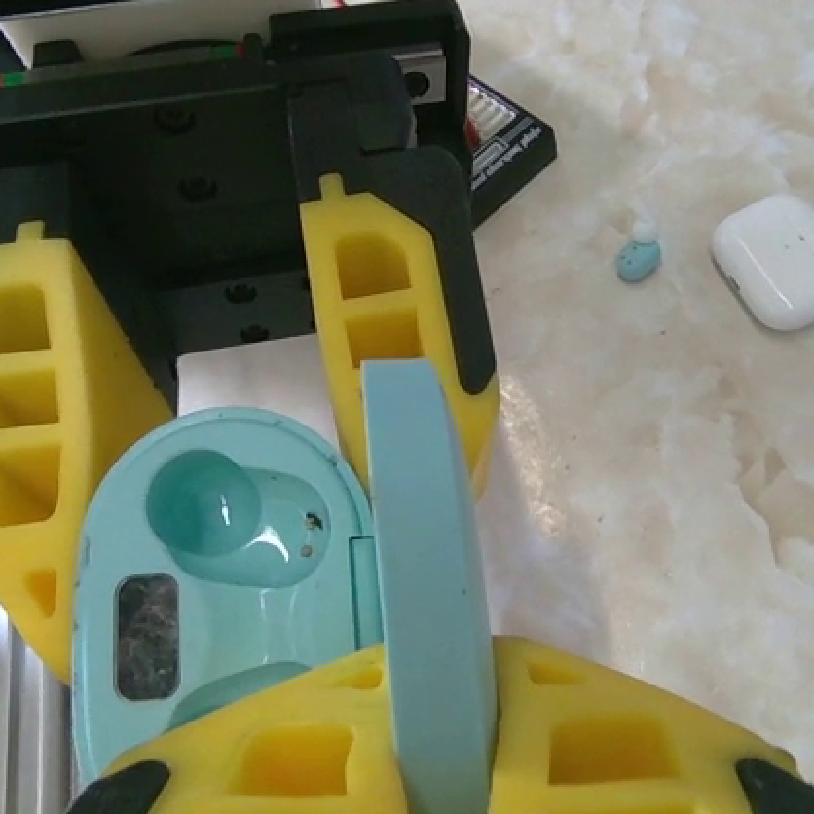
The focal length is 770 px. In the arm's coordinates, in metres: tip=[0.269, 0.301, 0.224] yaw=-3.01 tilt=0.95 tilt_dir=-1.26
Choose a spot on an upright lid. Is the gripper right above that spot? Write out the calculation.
Upright lid: at (427, 559)
Where the gripper would land: (436, 681)
Offset right in the image ≈ 0.007 m
Offset up in the image ≈ 0.006 m
Image right, in the arm's axes = (cos(yaw), sin(yaw)) = (cos(-3.01), sin(-3.01)) = (-0.991, -0.131)
Image up, in the arm's axes = (-sin(yaw), cos(yaw)) = (0.131, -0.991)
Move = offset right × image right + offset up × image up = 0.007 × (-0.991, -0.131) + 0.006 × (0.131, -0.991) = (-0.006, -0.007) m
Target = tip + move = (0.269, 0.301) + (-0.006, -0.007) = (0.263, 0.294) m
Distance to move = √((-0.006)² + (-0.007)²) = 0.009 m
Lined up (within 0.02 m)? 0.009 < 0.02, so yes
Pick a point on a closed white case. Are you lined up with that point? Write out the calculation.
Closed white case: at (785, 261)
Where the gripper would land: (436, 681)
Offset right in the image ≈ 0.105 m
Offset up in the image ≈ 0.180 m
Image right, in the arm's axes = (cos(yaw), sin(yaw)) = (cos(-3.01), sin(-3.01)) = (-0.991, -0.131)
Image up, in the arm's axes = (-sin(yaw), cos(yaw)) = (0.131, -0.991)
Move = offset right × image right + offset up × image up = 0.105 × (-0.991, -0.131) + 0.180 × (0.131, -0.991) = (-0.080, -0.192) m
Target = tip + move = (0.269, 0.301) + (-0.080, -0.192) = (0.189, 0.109) m
Distance to move = √((-0.080)² + (-0.192)²) = 0.208 m
Lined up (within 0.02 m)? 0.208 ≥ 0.02, so no
